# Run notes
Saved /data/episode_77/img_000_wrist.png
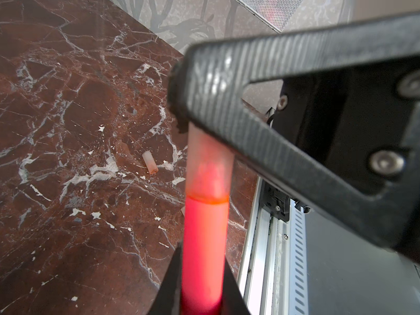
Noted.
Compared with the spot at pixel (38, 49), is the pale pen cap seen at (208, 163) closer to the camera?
Yes.
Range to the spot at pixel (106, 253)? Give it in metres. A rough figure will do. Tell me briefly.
Close to 0.21m.
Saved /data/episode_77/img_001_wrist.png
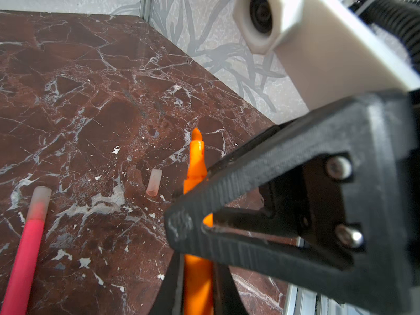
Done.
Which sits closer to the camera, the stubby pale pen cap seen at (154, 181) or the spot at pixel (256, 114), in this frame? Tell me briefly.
Closer: the stubby pale pen cap seen at (154, 181)
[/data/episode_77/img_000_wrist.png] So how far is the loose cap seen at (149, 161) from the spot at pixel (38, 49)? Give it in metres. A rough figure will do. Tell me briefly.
roughly 0.31m
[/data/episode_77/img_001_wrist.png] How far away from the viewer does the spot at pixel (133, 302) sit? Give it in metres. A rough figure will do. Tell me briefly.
Roughly 0.17m.
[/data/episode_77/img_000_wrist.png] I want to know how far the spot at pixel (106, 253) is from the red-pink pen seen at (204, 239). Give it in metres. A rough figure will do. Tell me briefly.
roughly 0.21m
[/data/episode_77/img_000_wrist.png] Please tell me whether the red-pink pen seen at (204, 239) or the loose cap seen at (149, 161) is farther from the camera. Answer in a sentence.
The loose cap is farther.
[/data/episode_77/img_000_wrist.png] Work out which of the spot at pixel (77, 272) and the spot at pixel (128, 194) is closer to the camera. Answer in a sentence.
The spot at pixel (77, 272) is nearer.
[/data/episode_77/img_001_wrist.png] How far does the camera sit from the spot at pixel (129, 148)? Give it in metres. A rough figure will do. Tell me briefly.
0.27m from the camera.
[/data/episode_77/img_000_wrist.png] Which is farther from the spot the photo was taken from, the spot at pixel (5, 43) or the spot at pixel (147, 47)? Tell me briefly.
The spot at pixel (147, 47), by depth.
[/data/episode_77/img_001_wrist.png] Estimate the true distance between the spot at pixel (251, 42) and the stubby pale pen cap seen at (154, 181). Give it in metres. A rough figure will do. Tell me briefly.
0.21m
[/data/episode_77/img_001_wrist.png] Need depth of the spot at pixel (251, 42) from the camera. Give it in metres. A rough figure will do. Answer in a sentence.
Its depth is about 0.10m.
